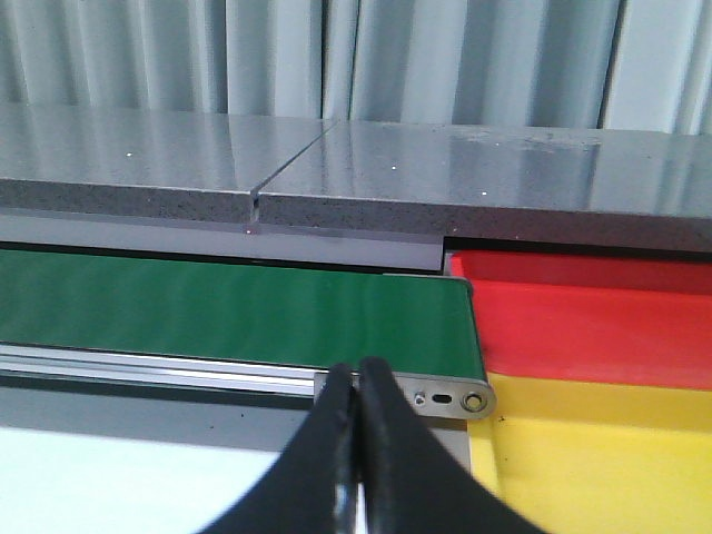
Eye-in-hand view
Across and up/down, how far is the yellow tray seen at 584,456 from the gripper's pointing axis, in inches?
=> The gripper should go 6.0 inches to the right and 7.4 inches down.
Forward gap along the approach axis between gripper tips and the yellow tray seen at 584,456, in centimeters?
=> Close to 20.6 centimeters.
